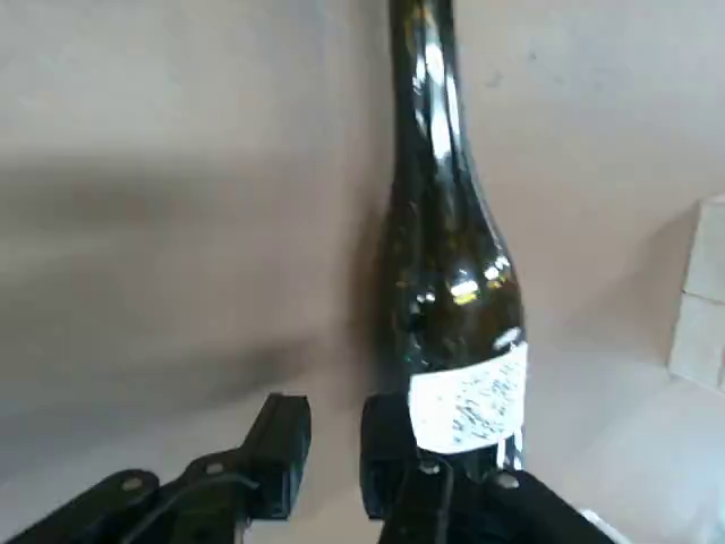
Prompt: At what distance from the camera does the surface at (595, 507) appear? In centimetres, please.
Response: Around 51.1 cm.

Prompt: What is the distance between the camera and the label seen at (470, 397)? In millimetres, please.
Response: Roughly 211 mm from the viewpoint.

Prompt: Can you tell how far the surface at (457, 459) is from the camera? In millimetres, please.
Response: 221 mm, roughly.

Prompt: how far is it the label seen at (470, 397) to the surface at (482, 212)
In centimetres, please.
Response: Close to 8.9 cm.

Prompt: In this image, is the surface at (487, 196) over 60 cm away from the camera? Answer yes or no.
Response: No

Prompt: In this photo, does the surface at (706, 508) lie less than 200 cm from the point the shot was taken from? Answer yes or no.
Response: Yes

